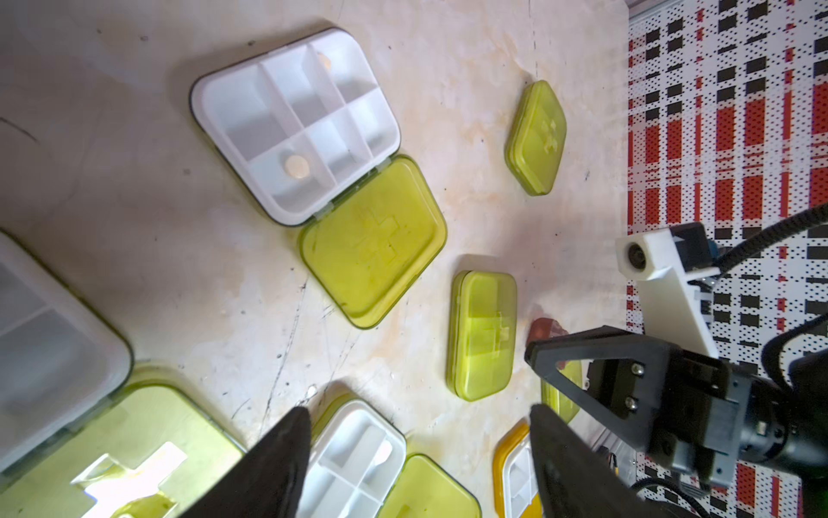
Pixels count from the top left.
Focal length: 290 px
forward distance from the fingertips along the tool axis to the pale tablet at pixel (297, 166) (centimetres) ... 9.1
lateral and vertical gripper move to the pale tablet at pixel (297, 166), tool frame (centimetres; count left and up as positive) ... [+6.1, +5.9]
